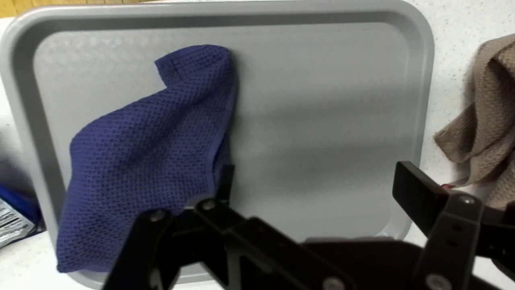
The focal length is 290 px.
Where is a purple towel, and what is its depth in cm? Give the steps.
Position in the image: (149, 152)
Edge pixels: (56, 245), (235, 80)
Size in the image = √((235 − 56)² + (245 − 80)²) = 243 px
True size ≈ 22.6 cm
Distance from the camera = focal length × true size ÷ size in the image = 290 × 22.6 ÷ 243 = 27.0 cm
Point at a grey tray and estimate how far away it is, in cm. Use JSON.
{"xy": [333, 56], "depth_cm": 30.8}
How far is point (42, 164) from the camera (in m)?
0.29
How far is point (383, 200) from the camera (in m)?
0.37
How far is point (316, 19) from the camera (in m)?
0.29
